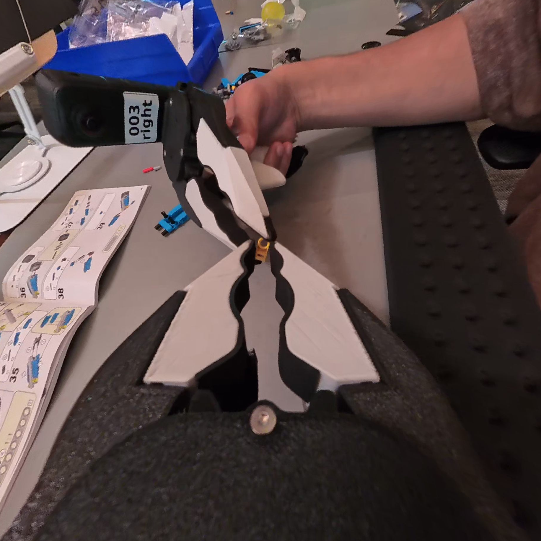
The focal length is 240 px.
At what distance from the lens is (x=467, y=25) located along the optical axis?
226 mm

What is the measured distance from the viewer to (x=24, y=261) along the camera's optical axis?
0.936ft

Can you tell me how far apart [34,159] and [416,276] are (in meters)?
0.625

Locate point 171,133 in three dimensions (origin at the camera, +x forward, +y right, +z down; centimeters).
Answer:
(20.0, -8.5, -11.8)

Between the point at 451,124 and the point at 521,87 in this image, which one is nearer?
the point at 521,87

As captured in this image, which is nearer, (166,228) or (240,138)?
(240,138)

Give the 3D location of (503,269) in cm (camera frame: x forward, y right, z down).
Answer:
(19.1, 18.2, -0.1)

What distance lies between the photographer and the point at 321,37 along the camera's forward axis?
49.4 cm

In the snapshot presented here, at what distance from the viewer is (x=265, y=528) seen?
39mm

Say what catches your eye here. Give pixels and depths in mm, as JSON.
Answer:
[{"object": "table", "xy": [154, 267], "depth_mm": 271}, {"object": "small yellow connector", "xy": [262, 249], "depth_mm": 145}]

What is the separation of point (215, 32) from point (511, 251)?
2.018ft

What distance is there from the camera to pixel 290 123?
9.79 inches

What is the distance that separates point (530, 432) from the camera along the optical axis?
0.473ft

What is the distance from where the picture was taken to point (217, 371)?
66 mm

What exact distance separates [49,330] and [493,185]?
49.7cm

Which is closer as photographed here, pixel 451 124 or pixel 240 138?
pixel 240 138

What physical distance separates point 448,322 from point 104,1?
749 mm

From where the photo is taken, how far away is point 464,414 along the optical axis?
0.501ft
